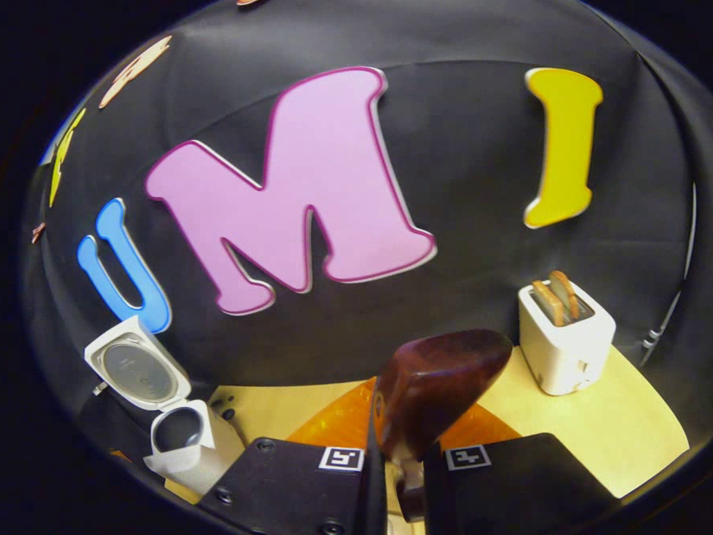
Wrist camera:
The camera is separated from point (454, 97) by 0.224 m.
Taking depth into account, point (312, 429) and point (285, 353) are 0.432 m apart.
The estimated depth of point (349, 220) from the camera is 0.305 m.
